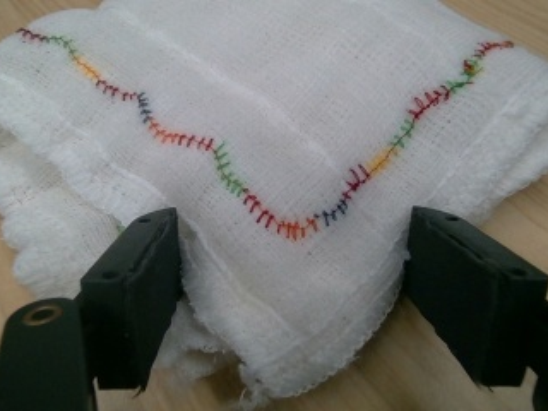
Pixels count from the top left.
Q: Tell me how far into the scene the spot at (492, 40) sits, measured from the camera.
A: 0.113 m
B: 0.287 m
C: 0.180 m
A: A: 0.113 m
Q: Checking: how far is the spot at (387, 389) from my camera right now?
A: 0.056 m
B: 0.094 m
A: B: 0.094 m
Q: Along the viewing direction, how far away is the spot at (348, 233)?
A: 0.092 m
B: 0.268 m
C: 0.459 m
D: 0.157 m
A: A: 0.092 m
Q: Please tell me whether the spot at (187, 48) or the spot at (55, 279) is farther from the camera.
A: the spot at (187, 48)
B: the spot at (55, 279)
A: A: the spot at (187, 48)
